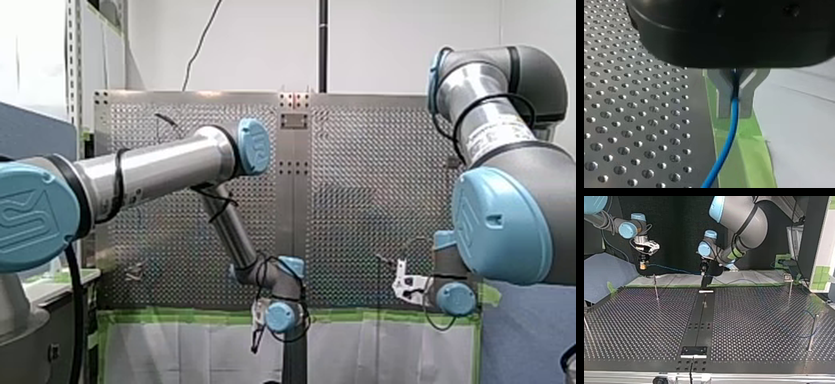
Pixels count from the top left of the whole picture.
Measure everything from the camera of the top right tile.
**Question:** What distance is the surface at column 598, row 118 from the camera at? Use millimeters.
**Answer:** Estimated at 285 millimeters.

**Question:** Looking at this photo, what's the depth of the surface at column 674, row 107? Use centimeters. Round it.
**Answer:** Around 33 centimeters.

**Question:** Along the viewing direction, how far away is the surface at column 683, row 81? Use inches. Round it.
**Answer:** About 15 inches.

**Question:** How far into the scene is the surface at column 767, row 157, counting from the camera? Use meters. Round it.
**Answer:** Around 0.31 meters.

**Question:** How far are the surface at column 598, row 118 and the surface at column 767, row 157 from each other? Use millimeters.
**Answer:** Roughly 148 millimeters in a straight line.

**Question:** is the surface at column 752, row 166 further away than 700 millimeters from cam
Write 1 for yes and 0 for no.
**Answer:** 0

